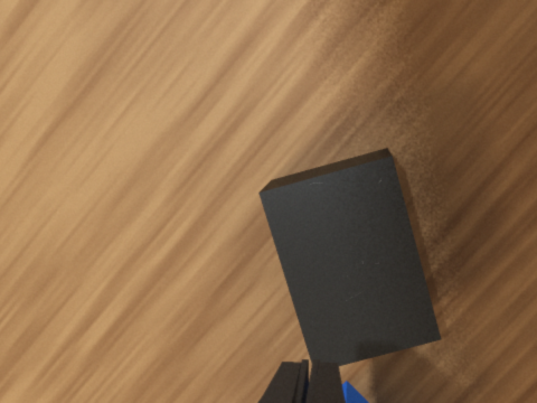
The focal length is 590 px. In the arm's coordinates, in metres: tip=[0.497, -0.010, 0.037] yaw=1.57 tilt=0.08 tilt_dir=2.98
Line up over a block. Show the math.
Block: at (350, 259)
Going straight down, the gripper lands at: (327, 278)
Gap right in the picture: about 0.007 m
Gap up in the picture: about 0.007 m
Picture right, in the arm's axes = (cos(yaw), sin(yaw)) = (cos(1.57), sin(1.57)) = (0.001, 1.000)
Picture up, in the arm's axes = (-sin(yaw), cos(yaw)) = (-1.000, 0.001)
Move = gap right * picture right + gap up * picture up = 0.007 * (0.001, 1.000) + 0.007 * (-1.000, 0.001) = (-0.007, 0.007) m
New position = tip + move = (0.497, -0.010) + (-0.007, 0.007) = (0.490, -0.003) m
Length of the move = sqrt((-0.007)^2 + 0.007^2) = 0.010 m
Lined up before the move (within 0.02 m)? 0.010 < 0.02, so yes
